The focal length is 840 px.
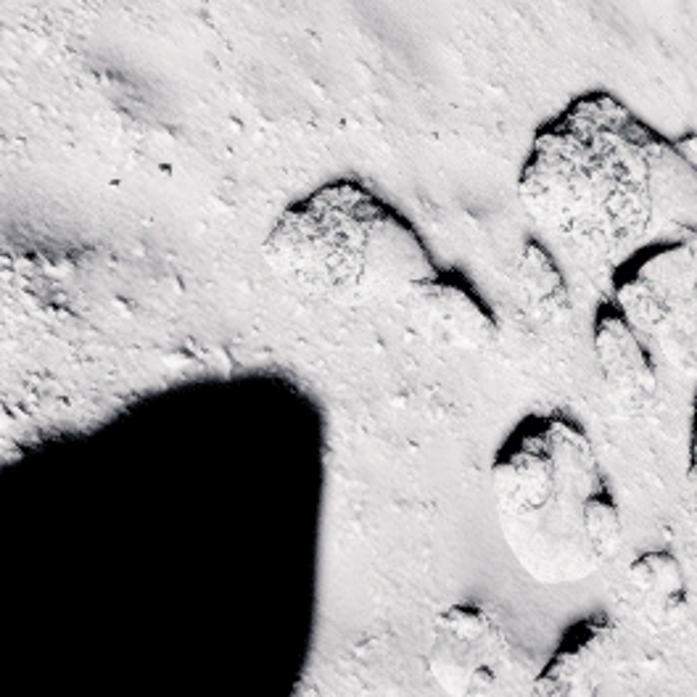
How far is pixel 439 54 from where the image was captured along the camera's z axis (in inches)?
244

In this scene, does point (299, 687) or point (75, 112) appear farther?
point (75, 112)

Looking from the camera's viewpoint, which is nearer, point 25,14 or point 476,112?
point 25,14

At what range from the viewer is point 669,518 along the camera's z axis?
578cm

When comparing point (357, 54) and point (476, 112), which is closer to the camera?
point (357, 54)

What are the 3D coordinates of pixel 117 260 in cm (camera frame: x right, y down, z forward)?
(-118, -44, 440)

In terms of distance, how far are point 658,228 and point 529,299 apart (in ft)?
4.81

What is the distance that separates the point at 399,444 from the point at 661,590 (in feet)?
6.99

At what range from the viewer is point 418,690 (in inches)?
174

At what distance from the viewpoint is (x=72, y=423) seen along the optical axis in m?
4.01

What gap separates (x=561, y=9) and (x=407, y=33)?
1.82 metres

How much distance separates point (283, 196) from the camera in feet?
16.6

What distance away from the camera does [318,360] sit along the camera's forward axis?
4.80 meters

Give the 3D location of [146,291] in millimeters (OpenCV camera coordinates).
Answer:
(-1044, -279, 4425)

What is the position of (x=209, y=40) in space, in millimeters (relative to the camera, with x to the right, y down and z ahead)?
(-823, -1816, 5189)

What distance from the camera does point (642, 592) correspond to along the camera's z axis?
5.41m

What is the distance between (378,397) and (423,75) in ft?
8.15

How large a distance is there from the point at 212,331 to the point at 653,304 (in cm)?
324

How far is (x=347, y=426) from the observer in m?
4.75

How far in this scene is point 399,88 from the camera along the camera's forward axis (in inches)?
231

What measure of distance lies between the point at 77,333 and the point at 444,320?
2167mm

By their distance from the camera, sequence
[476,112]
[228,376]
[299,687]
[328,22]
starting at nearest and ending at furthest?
[299,687] → [228,376] → [328,22] → [476,112]

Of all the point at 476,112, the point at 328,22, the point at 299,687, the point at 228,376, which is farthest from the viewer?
the point at 476,112
